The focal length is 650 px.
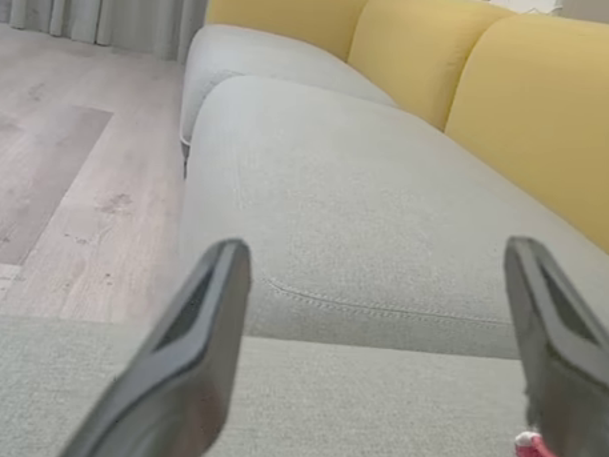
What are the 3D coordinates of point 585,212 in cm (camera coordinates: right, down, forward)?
(45.8, -2.5, 102.1)

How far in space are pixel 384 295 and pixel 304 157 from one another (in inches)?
13.47

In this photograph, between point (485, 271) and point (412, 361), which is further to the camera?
point (485, 271)

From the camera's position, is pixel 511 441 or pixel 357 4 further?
pixel 357 4

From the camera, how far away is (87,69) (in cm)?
275.7

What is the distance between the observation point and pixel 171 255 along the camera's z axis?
133.9cm

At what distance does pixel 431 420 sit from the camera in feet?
1.183

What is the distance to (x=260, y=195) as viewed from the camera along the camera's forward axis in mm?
770

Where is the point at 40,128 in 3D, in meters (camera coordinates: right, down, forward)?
(-0.737, -0.283, 1.907)

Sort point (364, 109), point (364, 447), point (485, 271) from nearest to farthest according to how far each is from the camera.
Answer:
1. point (364, 447)
2. point (485, 271)
3. point (364, 109)

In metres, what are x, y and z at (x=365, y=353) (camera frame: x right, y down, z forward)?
(0.042, 0.083, 0.435)

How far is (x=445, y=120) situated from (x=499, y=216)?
35.40 inches

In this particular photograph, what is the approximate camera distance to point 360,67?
2476 millimetres

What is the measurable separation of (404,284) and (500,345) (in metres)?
0.111

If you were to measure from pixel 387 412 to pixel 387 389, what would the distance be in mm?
27

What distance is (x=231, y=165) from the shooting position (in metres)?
0.900

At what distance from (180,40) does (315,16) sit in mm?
1052

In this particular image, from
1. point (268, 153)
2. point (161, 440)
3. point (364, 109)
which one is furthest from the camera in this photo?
point (364, 109)

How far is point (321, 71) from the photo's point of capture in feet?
6.178

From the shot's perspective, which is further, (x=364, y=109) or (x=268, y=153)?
(x=364, y=109)

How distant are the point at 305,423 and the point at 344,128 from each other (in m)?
0.827

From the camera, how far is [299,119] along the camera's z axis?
3.667 ft

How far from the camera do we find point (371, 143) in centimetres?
104.3
